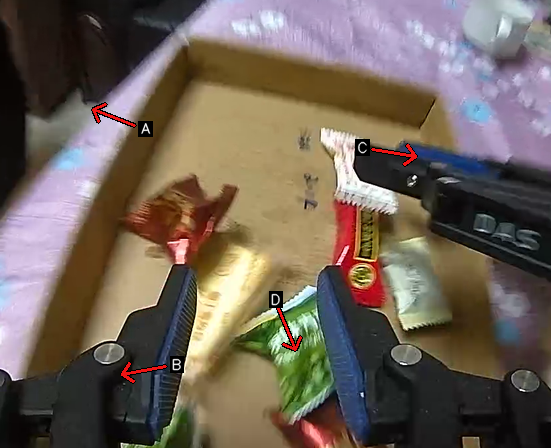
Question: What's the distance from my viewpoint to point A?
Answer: 136.0 cm

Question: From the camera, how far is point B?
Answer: 7.3 cm

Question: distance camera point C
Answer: 16.6 cm

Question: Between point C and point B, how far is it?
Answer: 14.1 cm

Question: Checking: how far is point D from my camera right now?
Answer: 17.3 cm

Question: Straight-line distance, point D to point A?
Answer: 144.8 cm

